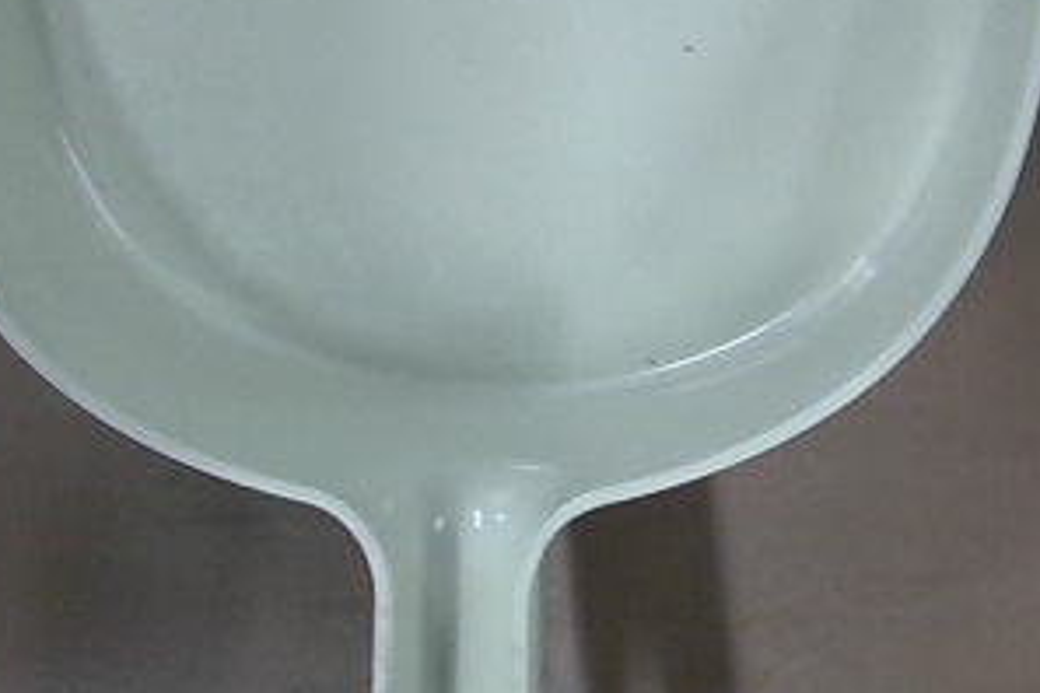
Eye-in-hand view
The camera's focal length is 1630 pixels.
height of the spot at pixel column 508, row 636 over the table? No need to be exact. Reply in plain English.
Relative to the table, the height of the spot at pixel column 508, row 636 is 66 mm.
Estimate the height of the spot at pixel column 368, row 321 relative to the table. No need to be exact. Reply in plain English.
The spot at pixel column 368, row 321 is 0 mm above the table.
